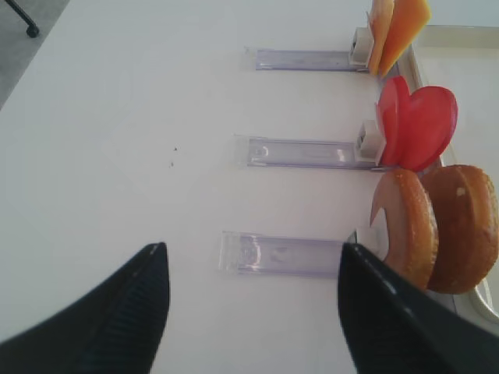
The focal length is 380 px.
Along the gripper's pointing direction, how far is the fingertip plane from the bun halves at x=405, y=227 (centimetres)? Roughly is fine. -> Around 11 cm.
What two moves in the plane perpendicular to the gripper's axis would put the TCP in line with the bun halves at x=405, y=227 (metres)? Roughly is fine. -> 0.10 m right and 0.05 m down.
